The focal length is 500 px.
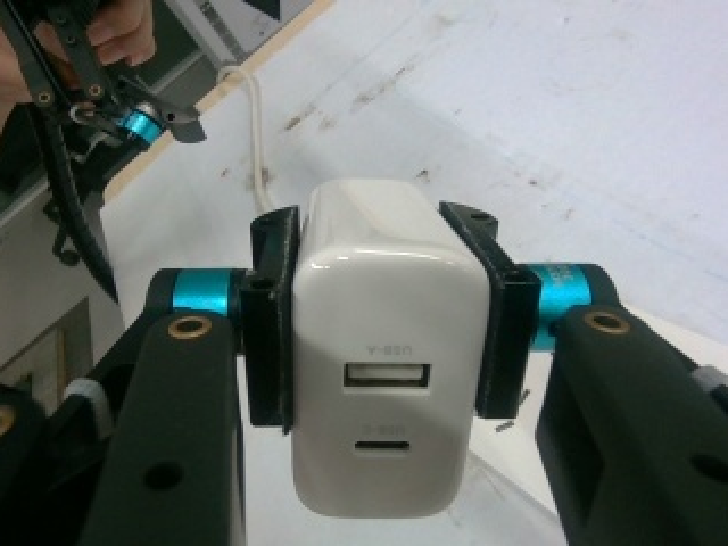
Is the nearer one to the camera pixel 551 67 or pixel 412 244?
pixel 412 244

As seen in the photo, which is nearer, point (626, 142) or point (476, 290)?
point (476, 290)

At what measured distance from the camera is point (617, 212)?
0.873 ft

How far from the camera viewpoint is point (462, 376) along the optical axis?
88 millimetres

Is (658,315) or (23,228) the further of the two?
(23,228)

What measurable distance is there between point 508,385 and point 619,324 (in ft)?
0.07

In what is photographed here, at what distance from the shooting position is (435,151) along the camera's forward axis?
0.35m

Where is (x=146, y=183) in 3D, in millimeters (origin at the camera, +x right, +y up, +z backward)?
(-238, 98, -524)

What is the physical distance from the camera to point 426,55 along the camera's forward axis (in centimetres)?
41.6

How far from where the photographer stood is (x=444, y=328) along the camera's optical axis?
0.08m

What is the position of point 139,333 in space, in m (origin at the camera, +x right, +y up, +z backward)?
(-0.038, -0.010, -0.082)

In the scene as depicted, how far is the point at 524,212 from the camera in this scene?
291mm

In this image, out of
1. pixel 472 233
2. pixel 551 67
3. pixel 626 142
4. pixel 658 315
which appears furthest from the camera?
pixel 551 67

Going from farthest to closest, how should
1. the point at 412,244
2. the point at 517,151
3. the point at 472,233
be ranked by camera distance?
the point at 517,151, the point at 472,233, the point at 412,244

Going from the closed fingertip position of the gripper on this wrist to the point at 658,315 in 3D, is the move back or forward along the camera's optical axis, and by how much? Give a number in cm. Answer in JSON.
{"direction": "forward", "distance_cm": 11.8}

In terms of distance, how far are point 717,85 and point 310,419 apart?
30.7cm

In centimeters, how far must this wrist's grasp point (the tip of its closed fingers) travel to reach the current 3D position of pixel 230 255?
29.9

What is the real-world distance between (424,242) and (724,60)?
302mm

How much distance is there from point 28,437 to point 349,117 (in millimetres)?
397

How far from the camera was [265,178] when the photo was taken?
0.43 meters

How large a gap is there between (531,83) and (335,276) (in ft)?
1.04

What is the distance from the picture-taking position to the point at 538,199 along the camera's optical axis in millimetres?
292

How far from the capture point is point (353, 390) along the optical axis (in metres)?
0.09

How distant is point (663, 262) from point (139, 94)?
25.8cm

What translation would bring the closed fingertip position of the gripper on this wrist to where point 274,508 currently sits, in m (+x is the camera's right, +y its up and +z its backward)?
(-0.049, -0.119, -0.147)

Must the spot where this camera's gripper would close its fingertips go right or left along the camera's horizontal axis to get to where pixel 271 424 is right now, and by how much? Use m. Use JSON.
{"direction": "left", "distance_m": 0.018}

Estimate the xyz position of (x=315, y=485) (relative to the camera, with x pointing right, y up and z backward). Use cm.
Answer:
(-0.9, -4.1, -9.4)
